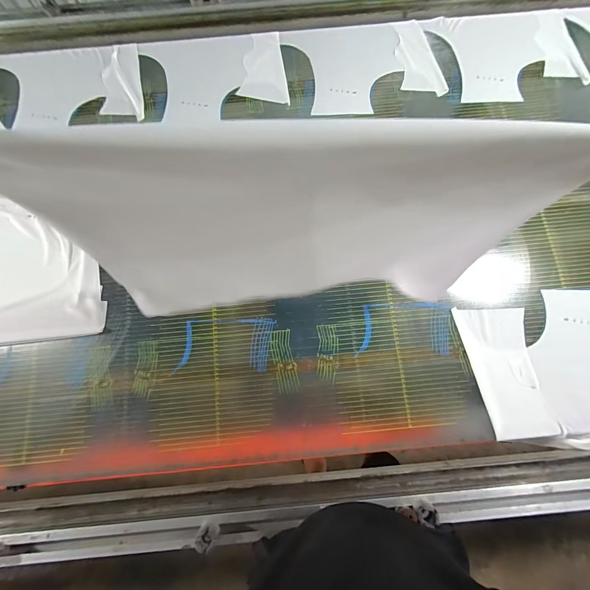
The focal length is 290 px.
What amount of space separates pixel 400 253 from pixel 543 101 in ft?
2.201

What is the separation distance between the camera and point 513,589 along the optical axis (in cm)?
126.3

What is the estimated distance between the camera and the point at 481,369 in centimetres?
62.3

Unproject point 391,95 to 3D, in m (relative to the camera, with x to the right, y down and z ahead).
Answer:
(0.265, -0.548, 0.811)

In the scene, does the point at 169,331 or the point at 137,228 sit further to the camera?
the point at 169,331

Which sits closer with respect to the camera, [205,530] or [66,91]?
[205,530]

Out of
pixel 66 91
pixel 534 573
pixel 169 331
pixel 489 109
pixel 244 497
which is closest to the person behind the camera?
pixel 244 497

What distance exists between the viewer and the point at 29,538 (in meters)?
0.543

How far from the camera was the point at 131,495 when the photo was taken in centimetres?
58.8

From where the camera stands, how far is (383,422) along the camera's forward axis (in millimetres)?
609

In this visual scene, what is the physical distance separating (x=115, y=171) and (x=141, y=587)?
162.2cm

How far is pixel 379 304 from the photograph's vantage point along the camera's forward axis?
66.2 cm

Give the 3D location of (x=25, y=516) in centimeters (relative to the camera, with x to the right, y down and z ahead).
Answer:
(-52.9, 43.5, 57.9)

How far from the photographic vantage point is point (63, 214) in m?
0.400

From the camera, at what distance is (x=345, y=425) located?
1.993 ft

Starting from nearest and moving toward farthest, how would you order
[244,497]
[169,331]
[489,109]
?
[244,497], [169,331], [489,109]

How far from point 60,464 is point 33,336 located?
0.897 feet

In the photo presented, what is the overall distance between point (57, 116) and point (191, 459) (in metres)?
1.012

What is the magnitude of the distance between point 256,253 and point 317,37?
0.736m

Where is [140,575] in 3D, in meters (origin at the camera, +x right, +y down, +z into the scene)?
(-0.642, 1.167, 1.224)

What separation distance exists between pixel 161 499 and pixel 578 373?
0.898 m

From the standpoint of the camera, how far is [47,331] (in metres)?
0.657

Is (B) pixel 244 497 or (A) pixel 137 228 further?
(B) pixel 244 497
